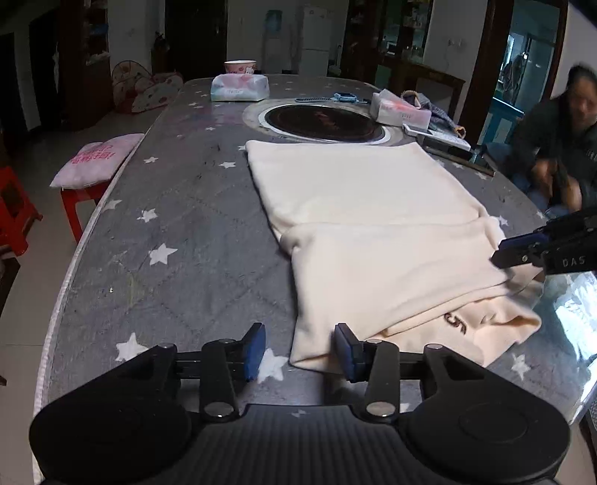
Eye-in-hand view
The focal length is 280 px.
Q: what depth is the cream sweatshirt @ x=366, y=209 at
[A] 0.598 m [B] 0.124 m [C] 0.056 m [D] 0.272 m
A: D
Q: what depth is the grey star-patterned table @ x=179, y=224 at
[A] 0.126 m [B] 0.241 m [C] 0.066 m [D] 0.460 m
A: B
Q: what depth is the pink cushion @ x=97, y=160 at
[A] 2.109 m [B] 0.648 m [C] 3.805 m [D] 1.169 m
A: B
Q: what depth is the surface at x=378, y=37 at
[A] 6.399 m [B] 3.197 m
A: B
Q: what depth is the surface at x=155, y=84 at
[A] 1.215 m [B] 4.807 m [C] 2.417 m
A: C
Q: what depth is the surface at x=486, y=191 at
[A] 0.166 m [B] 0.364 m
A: B
